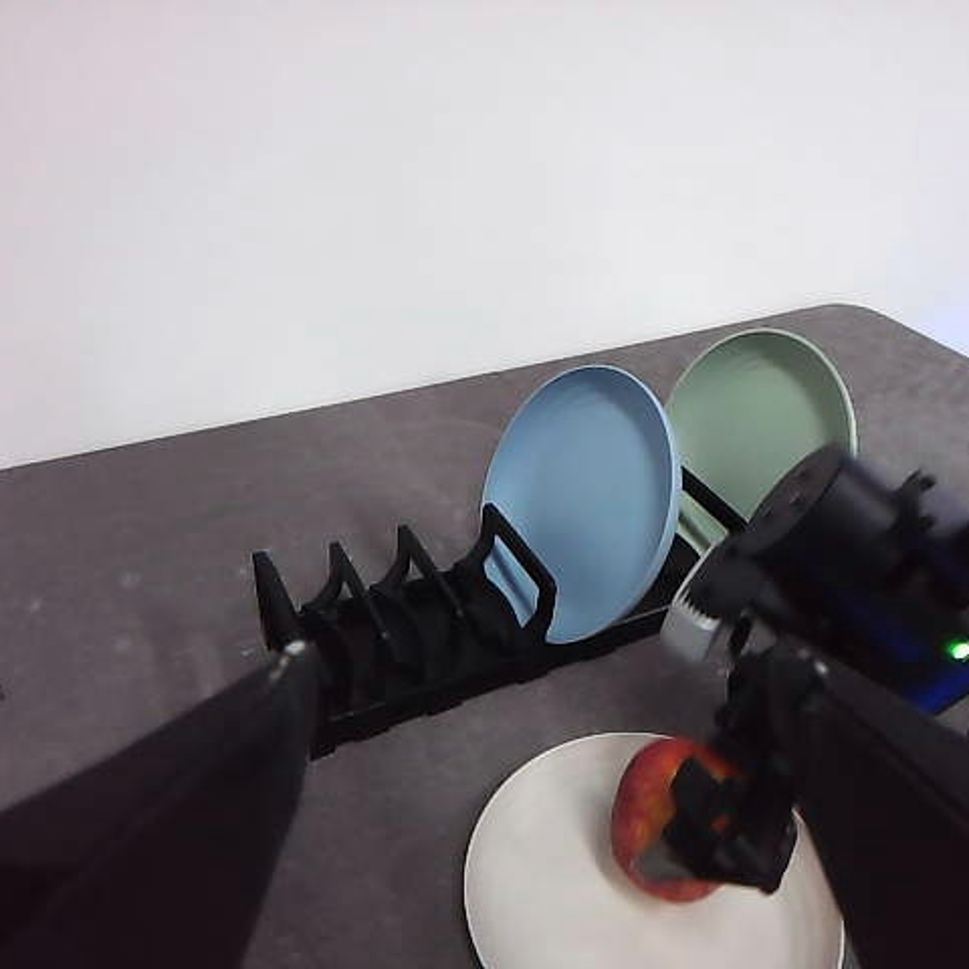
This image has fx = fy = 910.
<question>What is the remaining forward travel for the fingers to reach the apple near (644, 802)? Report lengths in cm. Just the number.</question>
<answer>27.9</answer>
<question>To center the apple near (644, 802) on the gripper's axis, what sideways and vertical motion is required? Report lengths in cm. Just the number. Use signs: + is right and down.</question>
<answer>+5.2, +25.3</answer>
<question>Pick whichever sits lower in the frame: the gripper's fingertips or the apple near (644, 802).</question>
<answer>the apple near (644, 802)</answer>
